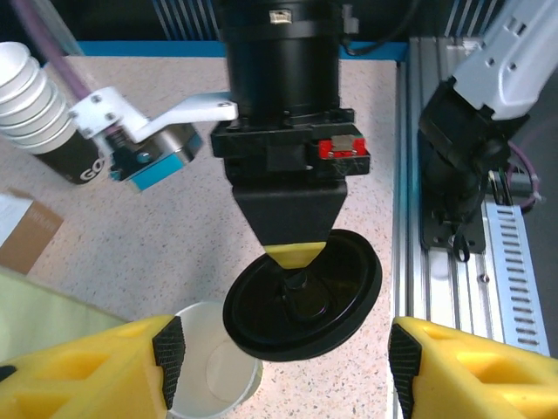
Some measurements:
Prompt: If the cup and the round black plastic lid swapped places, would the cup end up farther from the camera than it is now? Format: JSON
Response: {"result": "no"}

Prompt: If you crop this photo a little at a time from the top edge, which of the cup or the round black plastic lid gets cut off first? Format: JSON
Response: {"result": "the round black plastic lid"}

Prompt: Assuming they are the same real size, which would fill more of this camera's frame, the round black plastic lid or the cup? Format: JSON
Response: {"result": "the round black plastic lid"}

